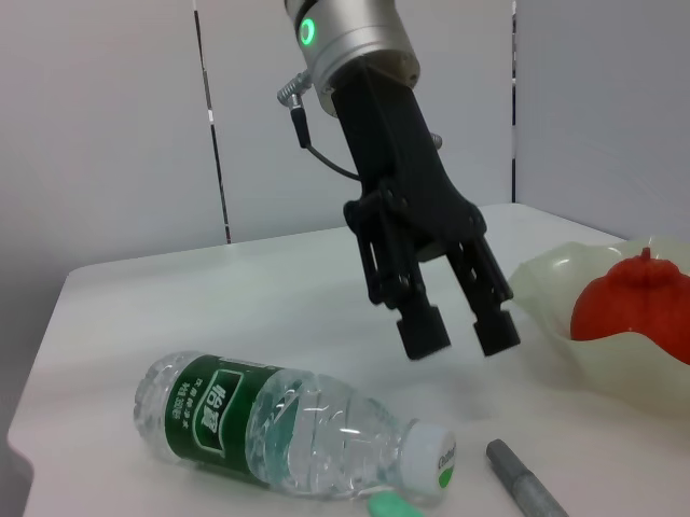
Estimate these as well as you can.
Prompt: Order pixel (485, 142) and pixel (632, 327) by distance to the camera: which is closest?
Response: Pixel (632, 327).

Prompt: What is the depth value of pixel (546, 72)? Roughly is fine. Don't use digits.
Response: Thirty-two inches.

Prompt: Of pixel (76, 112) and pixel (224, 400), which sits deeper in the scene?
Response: Pixel (76, 112).

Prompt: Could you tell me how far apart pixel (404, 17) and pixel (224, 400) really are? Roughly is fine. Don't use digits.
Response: Twenty-five inches.

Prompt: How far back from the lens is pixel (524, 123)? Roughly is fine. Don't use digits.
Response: Thirty-five inches.

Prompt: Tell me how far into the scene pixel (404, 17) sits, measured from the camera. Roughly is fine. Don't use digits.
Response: Thirty-three inches.

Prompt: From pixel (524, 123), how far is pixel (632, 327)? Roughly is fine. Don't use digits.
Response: Twenty inches.

